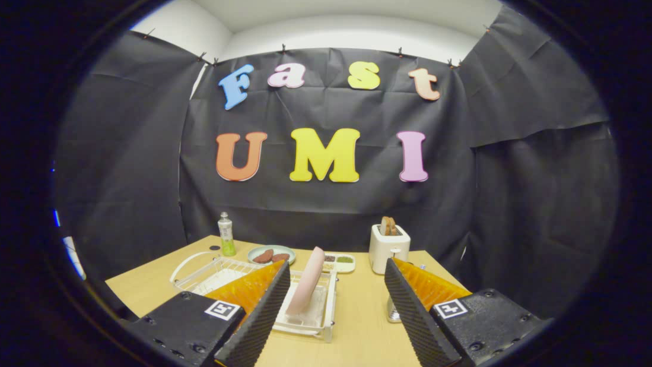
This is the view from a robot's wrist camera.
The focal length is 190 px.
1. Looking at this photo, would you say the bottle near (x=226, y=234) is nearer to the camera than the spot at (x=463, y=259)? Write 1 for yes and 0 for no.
1
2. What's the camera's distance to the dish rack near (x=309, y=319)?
Roughly 332 mm
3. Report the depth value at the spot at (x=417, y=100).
Roughly 914 mm
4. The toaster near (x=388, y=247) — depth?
Roughly 576 mm
